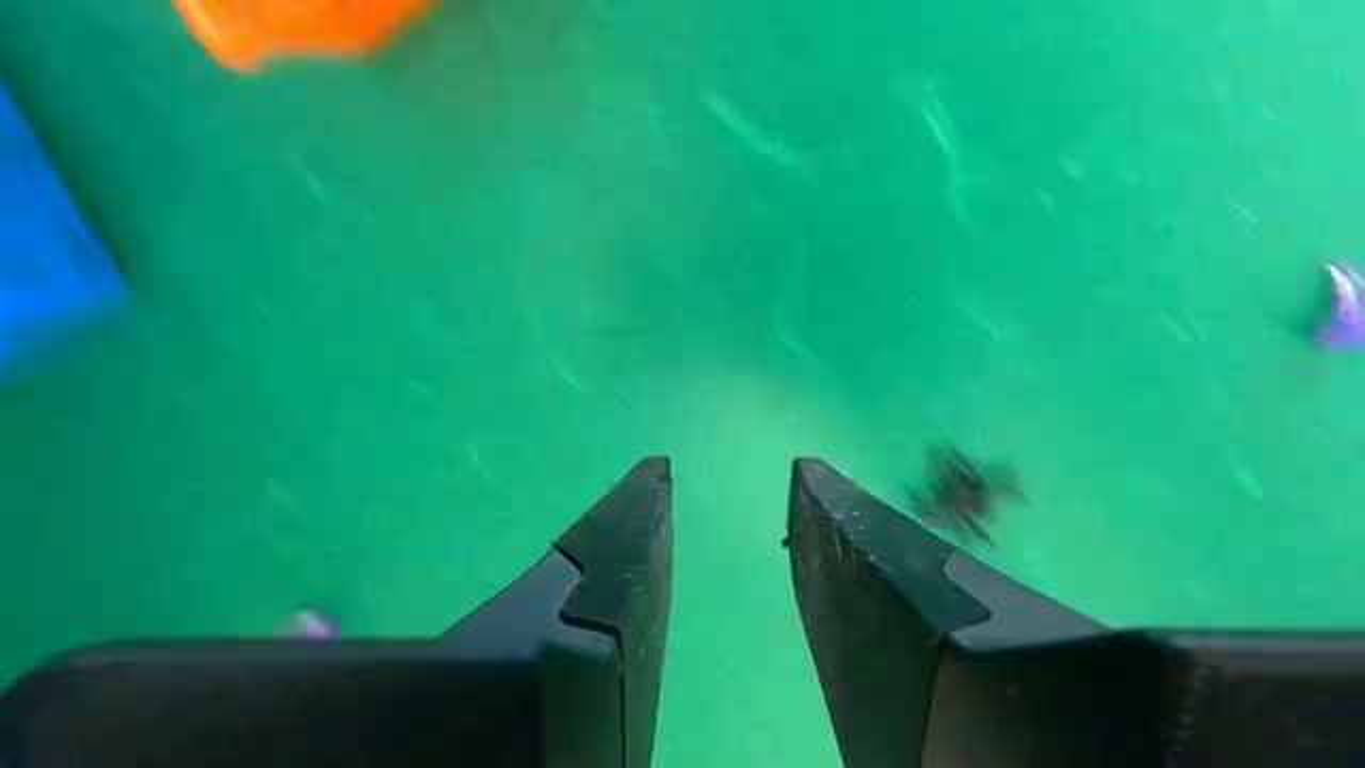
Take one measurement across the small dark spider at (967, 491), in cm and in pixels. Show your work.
Physical size ≈ 2.3 cm
Edge pixels: (954, 530), (977, 464)
Apparent size = √((977 − 954)² + (530 − 464)²) = 70 px
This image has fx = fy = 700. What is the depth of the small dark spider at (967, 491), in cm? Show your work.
Depth = focal length × physical size ÷ apparent size = 700 × 2.3 ÷ 70 = 23.0 cm
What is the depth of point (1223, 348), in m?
0.202
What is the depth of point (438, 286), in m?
0.235
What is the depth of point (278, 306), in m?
0.245
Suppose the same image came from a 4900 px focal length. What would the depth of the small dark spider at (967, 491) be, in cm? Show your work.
Depth = focal length × physical size ÷ apparent size = 4900 × 2.3 ÷ 70 = 161.0 cm
